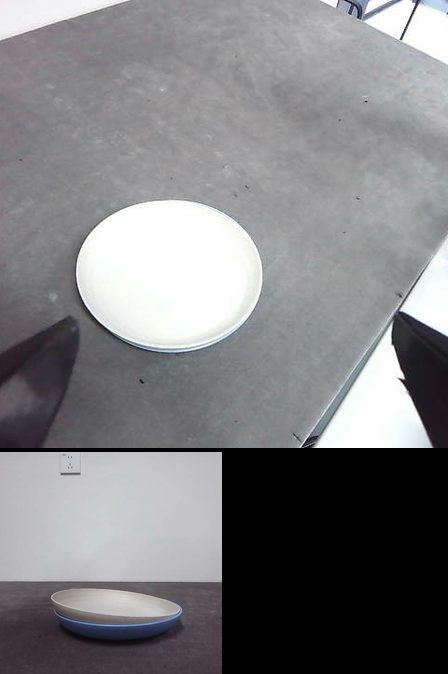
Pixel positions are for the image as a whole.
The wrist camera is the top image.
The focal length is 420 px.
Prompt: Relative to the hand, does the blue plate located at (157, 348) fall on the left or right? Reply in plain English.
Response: In the photo, the blue plate located at (157, 348) is found to the left of the gripper.

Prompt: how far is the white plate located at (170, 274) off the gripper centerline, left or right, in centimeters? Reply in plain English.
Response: For the fingers to line up with the white plate located at (170, 274), the hand should shift 8.0 cm to the left.

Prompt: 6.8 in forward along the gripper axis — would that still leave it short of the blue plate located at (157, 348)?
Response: yes

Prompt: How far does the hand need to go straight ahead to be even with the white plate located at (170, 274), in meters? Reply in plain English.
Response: The remaining forward travel before the fingers are even with the white plate located at (170, 274) is 0.338 m.

